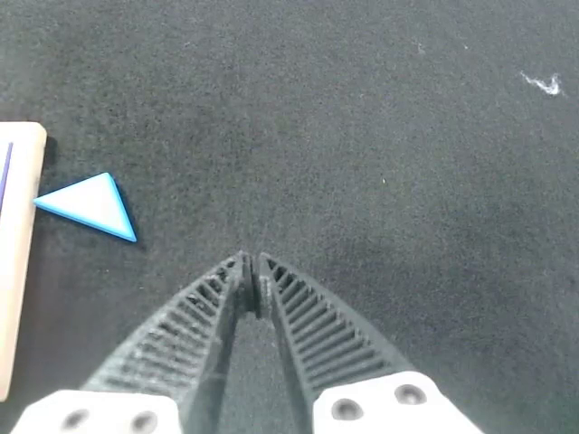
From the lens, point (515, 78) is about 22.7 centimeters away.
Of point (274, 420) and point (347, 105), the one nearer the lens is point (274, 420).
In this image, the depth of the light blue triangle seen at (91, 206) is roughly 18.1 centimeters.
The estimated distance from the light blue triangle seen at (91, 206) to point (379, 170) is 13.5 centimeters.
